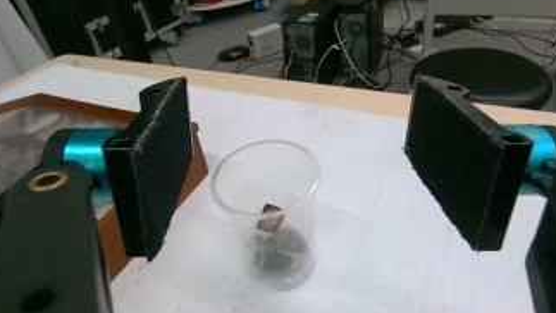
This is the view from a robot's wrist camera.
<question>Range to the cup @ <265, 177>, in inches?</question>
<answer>I'd estimate 10.8 inches.</answer>
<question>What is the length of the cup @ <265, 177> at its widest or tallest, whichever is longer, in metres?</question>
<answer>0.100 metres end to end.</answer>
